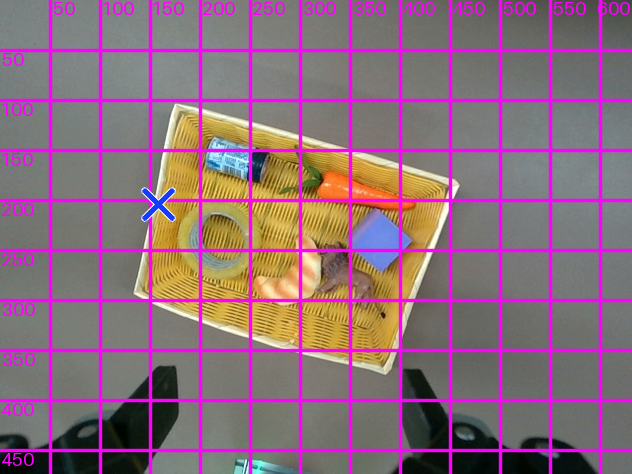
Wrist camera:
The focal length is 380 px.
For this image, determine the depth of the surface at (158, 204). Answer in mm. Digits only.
531

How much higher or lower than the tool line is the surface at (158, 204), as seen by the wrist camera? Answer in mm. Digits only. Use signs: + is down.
-65

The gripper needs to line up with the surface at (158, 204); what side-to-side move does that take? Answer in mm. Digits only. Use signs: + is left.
209

